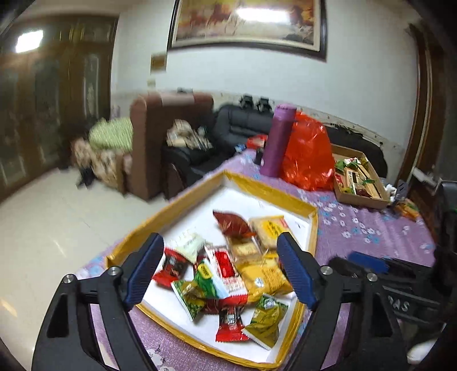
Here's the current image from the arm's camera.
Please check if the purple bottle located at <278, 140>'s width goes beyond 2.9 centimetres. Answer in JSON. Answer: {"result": true}
